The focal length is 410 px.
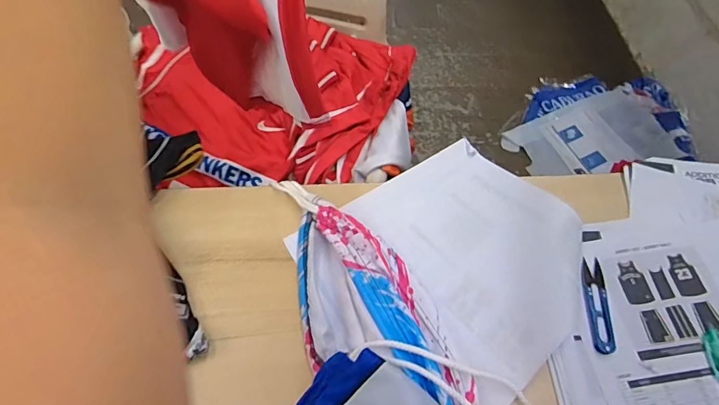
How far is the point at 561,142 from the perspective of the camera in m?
1.46

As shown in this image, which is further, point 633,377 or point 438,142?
point 438,142

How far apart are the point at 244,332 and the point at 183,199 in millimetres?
187

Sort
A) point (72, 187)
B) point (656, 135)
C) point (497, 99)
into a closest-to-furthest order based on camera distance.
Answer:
point (72, 187)
point (656, 135)
point (497, 99)

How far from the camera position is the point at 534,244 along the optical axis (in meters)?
0.46

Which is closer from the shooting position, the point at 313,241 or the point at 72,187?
the point at 72,187

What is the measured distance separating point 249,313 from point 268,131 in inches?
14.29

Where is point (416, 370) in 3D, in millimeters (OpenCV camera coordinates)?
(57, 166, 410)

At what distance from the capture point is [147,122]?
71.9cm

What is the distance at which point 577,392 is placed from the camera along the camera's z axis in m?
0.41

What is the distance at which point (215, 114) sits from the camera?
2.415 ft

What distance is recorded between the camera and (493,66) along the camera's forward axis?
1.71 meters

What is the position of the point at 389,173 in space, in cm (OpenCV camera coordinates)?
(4.5, -4.4, 61.7)

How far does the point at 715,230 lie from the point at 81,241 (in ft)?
2.06

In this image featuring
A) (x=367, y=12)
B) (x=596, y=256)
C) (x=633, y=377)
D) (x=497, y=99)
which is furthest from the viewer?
(x=497, y=99)

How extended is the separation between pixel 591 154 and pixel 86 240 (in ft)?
5.17

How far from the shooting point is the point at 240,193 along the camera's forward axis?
0.53 meters

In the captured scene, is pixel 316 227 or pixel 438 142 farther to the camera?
pixel 438 142

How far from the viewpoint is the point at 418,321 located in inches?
17.65

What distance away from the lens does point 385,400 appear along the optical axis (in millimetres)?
380

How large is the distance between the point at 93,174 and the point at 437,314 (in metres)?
0.37

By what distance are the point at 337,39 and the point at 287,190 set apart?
364mm

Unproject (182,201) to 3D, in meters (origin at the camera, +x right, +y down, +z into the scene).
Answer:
(-0.221, -0.002, 0.517)
